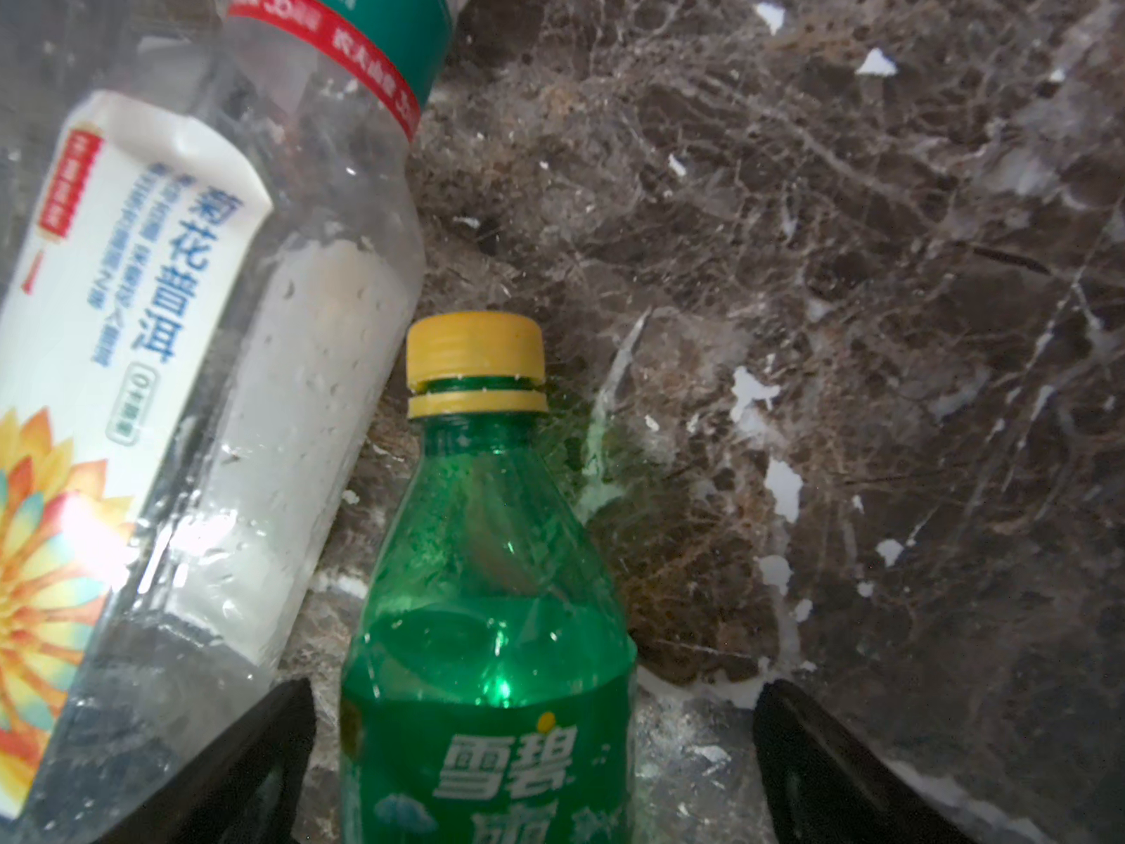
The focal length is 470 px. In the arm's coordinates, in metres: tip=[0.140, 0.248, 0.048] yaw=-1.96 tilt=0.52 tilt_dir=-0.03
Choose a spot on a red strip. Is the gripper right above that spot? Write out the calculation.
Red strip: at (351, 54)
Going straight down, the gripper lands at: (526, 708)
Offset right in the picture ≈ -0.032 m
Offset up in the picture ≈ 0.120 m
Picture right, in the arm's axes = (cos(yaw), sin(yaw)) = (cos(-1.96), sin(-1.96)) = (-0.379, -0.925)
Picture up, in the arm's axes = (-sin(yaw), cos(yaw)) = (0.925, -0.379)
Move = offset right × picture right + offset up × picture up = -0.032 × (-0.379, -0.925) + 0.120 × (0.925, -0.379) = (0.123, -0.016) m
New position = tip + move = (0.140, 0.248) + (0.123, -0.016) = (0.263, 0.232) m
Distance to move = √(0.123² + (-0.016)²) = 0.124 m
Lined up (within 0.02 m)? 0.124 ≥ 0.02, so no
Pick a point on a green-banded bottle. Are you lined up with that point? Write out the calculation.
Green-banded bottle: at (487, 698)
Going straight down, the gripper lands at: (526, 708)
Offset right in the picture ≈ -0.002 m
Offset up in the picture ≈ 0.011 m
Picture right, in the arm's axes = (cos(yaw), sin(yaw)) = (cos(-1.96), sin(-1.96)) = (-0.379, -0.925)
Picture up, in the arm's axes = (-sin(yaw), cos(yaw)) = (0.925, -0.379)
Move = offset right × picture right + offset up × picture up = -0.002 × (-0.379, -0.925) + 0.011 × (0.925, -0.379) = (0.011, -0.002) m
New position = tip + move = (0.140, 0.248) + (0.011, -0.002) = (0.151, 0.246) m
Distance to move = √(0.011² + (-0.002)²) = 0.011 m
Lined up (within 0.02 m)? 0.011 < 0.02, so yes
